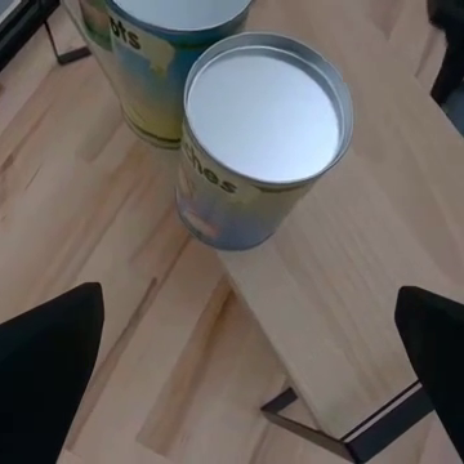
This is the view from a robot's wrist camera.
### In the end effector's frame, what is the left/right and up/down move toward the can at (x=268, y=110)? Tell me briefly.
About 0.8 centimeters to the right and 4.6 centimeters up.

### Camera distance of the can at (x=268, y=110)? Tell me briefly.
Close to 16.3 centimeters.

